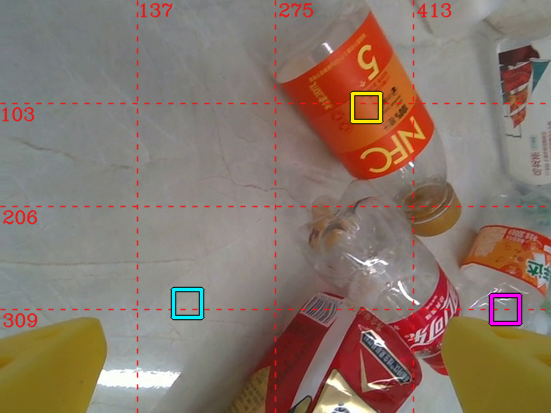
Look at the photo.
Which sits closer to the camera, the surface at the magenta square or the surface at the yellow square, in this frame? The surface at the yellow square
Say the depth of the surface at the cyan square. 18.6 cm
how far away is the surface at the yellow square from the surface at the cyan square 14.1 cm
